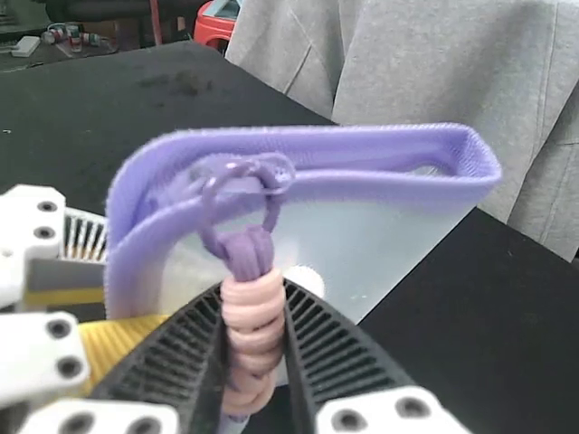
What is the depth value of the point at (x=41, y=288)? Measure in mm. approx. 123 mm
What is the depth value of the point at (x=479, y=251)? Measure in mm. approx. 381 mm
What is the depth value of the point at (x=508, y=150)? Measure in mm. approx. 462 mm
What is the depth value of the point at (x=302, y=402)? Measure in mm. approx. 86 mm
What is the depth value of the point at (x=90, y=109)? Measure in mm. approx. 469 mm
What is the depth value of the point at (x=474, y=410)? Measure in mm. approx. 278 mm
